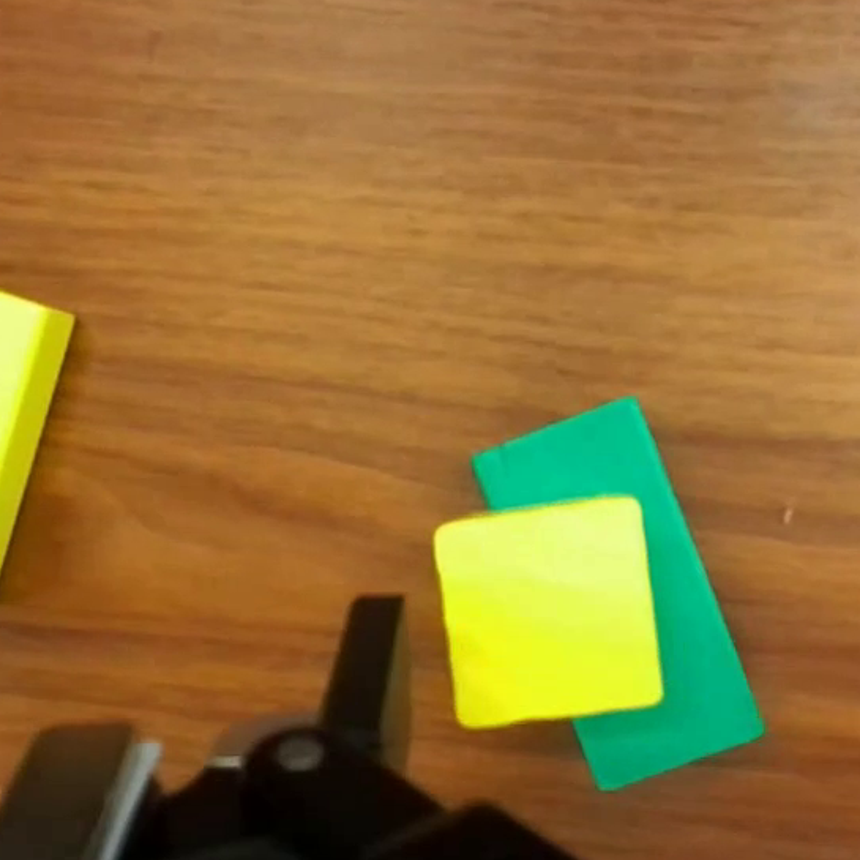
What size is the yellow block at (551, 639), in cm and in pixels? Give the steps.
Actual size ≈ 3.1 cm
Opposite edges: (535, 509), (562, 717)
Size in the image = √((562 - 535)² + (717 - 509)²) = 210 px
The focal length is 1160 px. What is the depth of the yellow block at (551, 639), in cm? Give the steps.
Distance from the camera = focal length · actual size / size in the image = 1160 · 3.1 / 210 = 17.1 cm
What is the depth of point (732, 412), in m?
0.216
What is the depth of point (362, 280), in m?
0.222
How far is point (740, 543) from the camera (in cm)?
21.7
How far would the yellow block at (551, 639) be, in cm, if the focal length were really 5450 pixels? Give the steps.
Distance from the camera = focal length · actual size / size in the image = 5450 · 3.1 / 210 = 80.5 cm
